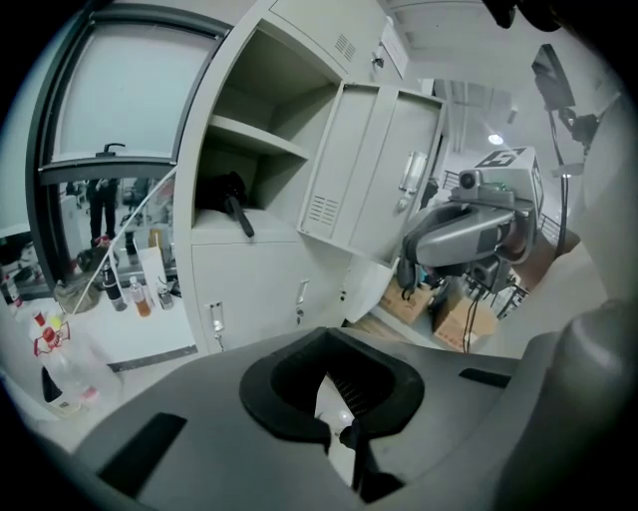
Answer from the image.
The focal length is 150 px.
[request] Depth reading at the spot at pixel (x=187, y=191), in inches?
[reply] 7.2 in
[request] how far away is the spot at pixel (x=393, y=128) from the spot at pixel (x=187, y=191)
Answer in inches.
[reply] 16.7 in
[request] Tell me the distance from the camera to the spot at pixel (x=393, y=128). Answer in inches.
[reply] 10.2 in
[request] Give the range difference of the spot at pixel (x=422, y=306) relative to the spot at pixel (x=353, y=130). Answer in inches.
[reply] 33.5 in
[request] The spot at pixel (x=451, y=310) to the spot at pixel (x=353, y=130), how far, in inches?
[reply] 58.5 in
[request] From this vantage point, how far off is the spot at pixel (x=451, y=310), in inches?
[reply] 39.9 in
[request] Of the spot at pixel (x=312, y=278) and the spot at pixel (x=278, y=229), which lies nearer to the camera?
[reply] the spot at pixel (x=278, y=229)
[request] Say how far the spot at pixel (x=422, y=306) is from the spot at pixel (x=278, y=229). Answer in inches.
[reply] 54.0 in
